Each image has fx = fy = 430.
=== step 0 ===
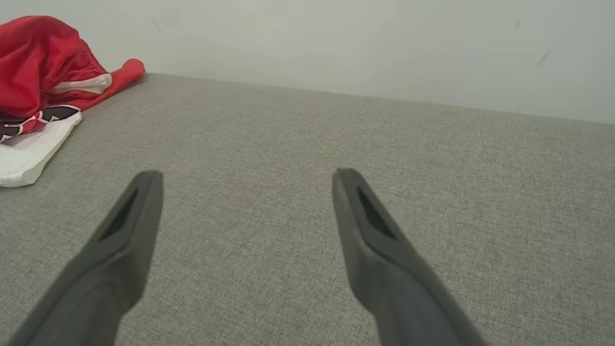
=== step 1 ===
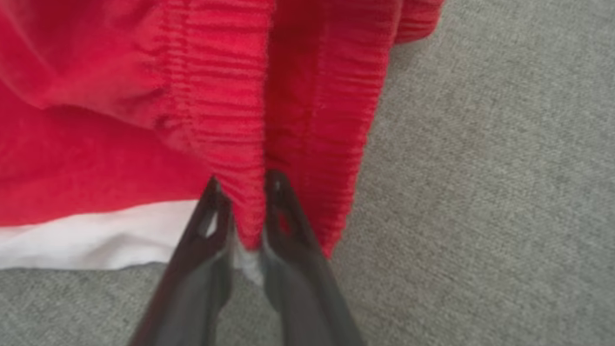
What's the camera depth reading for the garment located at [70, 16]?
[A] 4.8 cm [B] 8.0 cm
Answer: [B]
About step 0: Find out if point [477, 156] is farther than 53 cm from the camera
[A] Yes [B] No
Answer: [B]
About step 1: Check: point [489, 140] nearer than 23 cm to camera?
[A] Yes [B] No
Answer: [A]
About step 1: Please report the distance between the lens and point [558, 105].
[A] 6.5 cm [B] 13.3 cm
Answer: [B]
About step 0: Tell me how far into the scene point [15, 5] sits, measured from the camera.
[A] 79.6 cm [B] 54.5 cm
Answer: [A]
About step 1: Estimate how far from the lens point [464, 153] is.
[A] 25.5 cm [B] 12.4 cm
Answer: [B]
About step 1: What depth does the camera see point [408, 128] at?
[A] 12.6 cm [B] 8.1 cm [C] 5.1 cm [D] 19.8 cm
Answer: [A]
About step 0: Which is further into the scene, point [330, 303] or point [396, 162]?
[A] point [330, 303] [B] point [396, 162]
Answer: [B]
